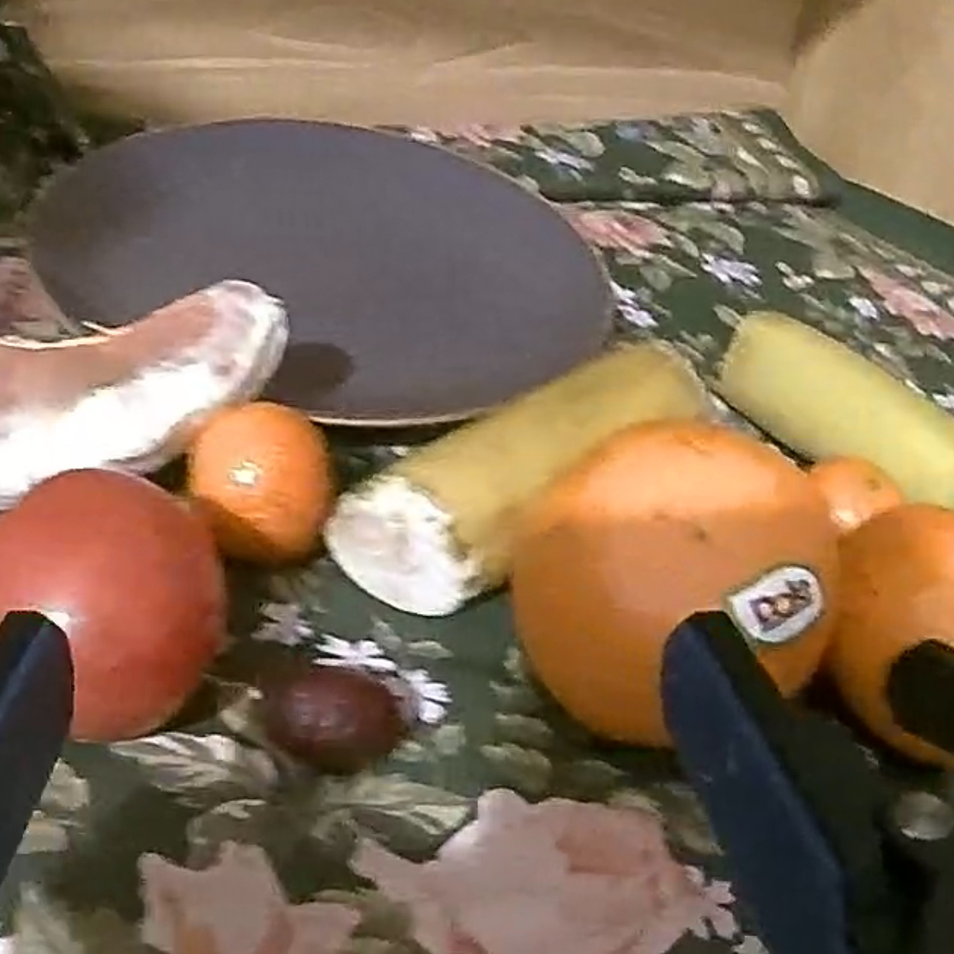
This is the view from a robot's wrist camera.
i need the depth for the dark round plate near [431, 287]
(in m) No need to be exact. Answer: 0.32 m.
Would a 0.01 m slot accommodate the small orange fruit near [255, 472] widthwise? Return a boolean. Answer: False
